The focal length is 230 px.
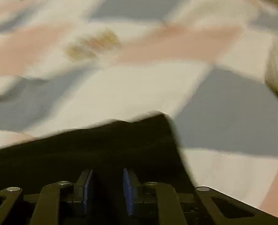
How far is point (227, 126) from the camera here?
0.742 feet

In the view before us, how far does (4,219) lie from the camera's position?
0.059 meters

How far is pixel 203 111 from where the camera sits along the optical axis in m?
0.236

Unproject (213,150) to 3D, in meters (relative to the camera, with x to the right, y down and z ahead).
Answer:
(0.070, 0.035, 0.209)

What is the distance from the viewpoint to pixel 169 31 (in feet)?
1.171

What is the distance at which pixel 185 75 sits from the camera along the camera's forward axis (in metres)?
0.273

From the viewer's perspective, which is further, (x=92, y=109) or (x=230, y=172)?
(x=92, y=109)

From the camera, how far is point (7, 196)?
2.92 inches

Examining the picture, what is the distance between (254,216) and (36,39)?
15.97 inches

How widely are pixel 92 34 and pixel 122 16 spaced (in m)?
0.062

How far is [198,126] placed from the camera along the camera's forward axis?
225 millimetres

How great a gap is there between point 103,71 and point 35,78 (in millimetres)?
108

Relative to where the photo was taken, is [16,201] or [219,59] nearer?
[16,201]

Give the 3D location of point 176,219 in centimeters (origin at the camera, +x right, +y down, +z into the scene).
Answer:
(1.3, 3.4, 6.8)

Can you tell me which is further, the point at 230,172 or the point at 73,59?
the point at 73,59

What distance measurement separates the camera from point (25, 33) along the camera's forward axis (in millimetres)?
382

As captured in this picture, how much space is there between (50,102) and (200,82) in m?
0.180
